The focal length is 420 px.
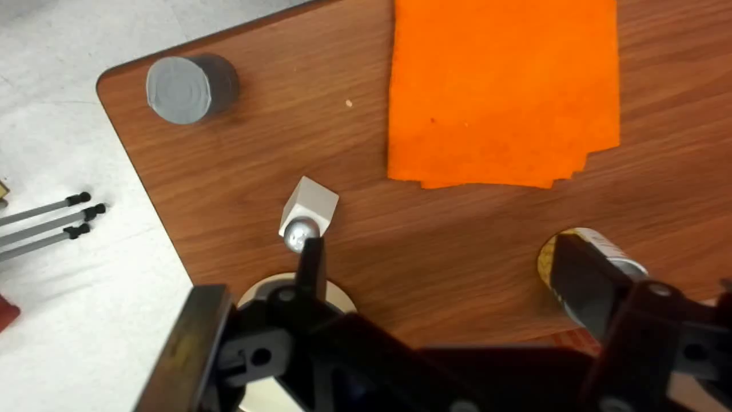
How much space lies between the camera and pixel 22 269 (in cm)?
119.6

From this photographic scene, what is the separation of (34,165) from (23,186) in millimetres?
70

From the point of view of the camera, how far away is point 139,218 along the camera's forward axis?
1147mm

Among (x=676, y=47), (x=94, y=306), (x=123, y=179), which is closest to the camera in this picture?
(x=676, y=47)

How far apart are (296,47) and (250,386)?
29.8cm

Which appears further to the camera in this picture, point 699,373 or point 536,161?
point 536,161

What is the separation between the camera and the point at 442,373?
0.251 feet

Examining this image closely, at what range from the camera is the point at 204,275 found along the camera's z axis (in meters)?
0.390

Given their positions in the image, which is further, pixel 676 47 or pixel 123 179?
pixel 123 179

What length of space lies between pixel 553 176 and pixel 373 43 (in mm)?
181

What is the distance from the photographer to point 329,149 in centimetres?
34.7

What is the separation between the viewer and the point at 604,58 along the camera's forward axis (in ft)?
1.039

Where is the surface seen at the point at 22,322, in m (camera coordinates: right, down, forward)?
(-1.035, 0.345, 1.262)

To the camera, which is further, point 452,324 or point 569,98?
point 452,324

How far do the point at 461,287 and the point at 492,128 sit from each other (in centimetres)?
15.3

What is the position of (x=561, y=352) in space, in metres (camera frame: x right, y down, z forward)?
(0.044, 0.033, 0.095)

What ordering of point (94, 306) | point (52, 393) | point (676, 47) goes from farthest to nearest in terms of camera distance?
point (52, 393), point (94, 306), point (676, 47)

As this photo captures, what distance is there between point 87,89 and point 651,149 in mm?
1181

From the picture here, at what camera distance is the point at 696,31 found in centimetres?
31.6

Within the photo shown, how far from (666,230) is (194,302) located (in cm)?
40.8

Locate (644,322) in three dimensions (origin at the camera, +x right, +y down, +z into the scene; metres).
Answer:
(0.063, 0.026, 0.095)

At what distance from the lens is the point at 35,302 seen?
1.237m

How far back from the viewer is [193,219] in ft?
1.211
